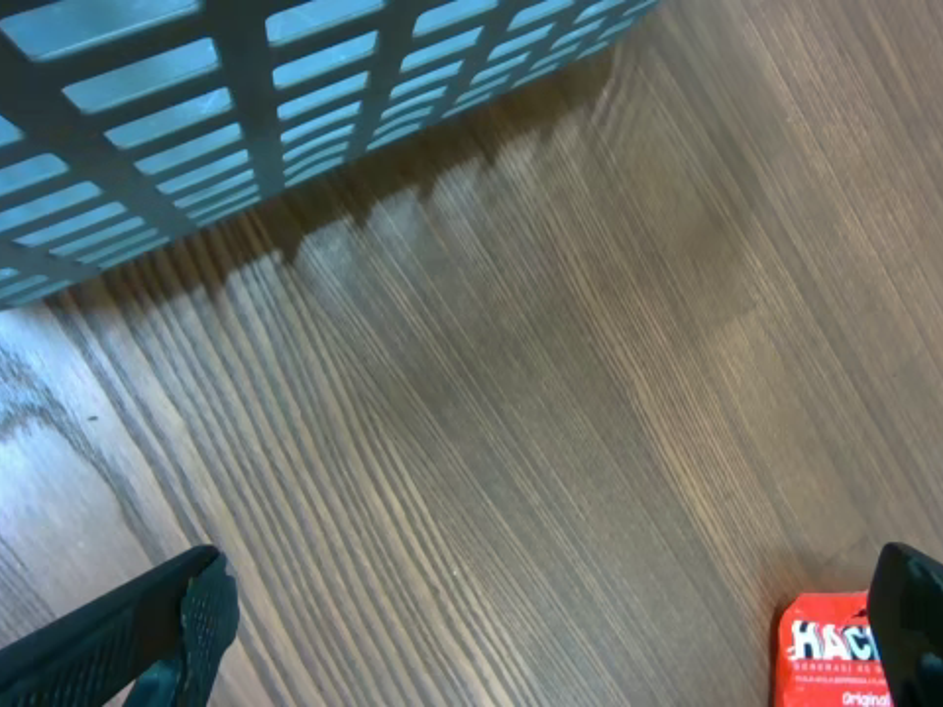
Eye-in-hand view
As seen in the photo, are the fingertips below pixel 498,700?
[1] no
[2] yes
[1]
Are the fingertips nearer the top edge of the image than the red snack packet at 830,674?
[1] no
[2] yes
[2]
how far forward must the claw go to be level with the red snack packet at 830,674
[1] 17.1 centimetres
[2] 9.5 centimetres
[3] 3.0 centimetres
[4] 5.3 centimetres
[1]
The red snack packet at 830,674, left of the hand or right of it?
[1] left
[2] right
[2]
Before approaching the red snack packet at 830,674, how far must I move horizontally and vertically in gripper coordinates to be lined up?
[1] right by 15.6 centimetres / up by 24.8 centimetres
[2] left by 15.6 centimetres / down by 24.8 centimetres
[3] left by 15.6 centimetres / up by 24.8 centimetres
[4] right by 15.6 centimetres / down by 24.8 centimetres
[4]
